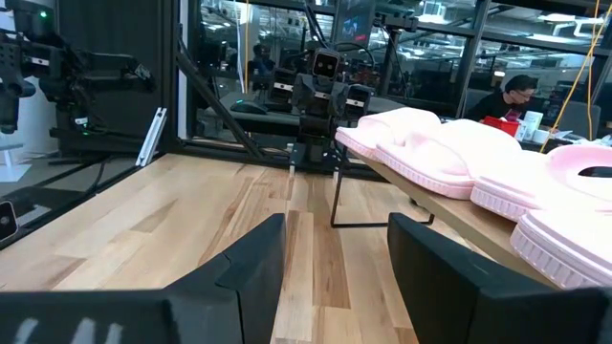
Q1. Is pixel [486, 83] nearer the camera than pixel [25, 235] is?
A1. Nope.

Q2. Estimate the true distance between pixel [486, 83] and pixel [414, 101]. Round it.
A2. 80 centimetres.

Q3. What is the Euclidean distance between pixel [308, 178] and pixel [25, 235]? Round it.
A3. 50 centimetres.

